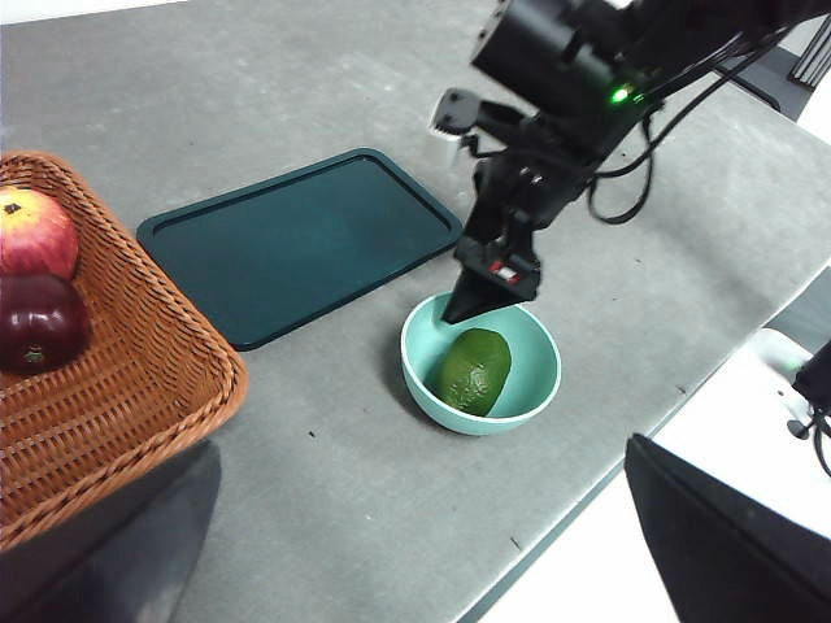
[request] Down or up in the picture: which way must the dark tray at column 269, row 253 go to end up at the teal bowl at column 533, row 382?
[reply] down
[request] Going by the image alone, is the dark tray at column 269, row 253 on the right or the left of the teal bowl at column 533, row 382?
[reply] left
[request] If the camera-carrying gripper advances 20 cm, do the fingertips travel past the point even with the dark tray at column 269, row 253? Yes or no?
[reply] no
